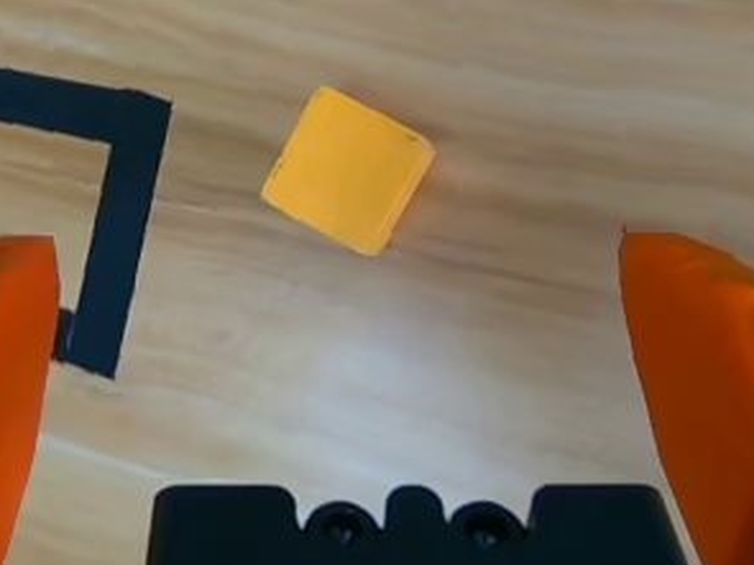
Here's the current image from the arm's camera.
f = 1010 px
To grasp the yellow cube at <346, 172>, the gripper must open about 4 cm.
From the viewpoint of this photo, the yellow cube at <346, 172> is 30 cm away.
